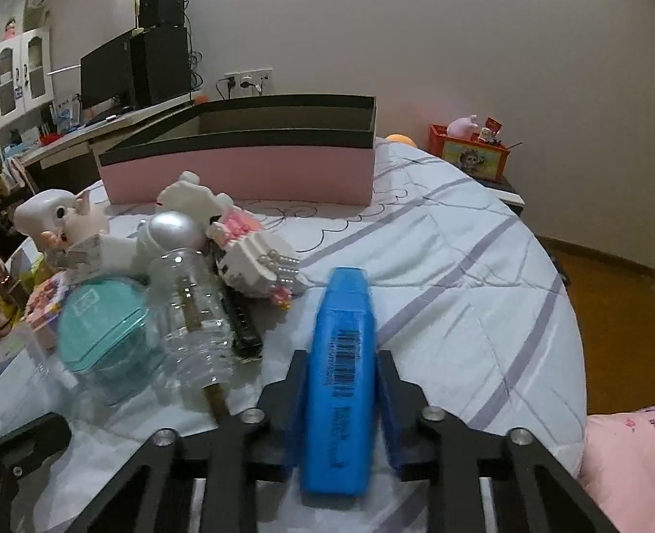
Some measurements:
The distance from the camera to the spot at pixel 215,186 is 0.236 m.
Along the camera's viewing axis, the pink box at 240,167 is 0.223 m out.
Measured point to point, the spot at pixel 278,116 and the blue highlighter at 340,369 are 0.404 m apart.
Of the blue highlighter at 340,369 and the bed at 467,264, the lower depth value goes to the blue highlighter.
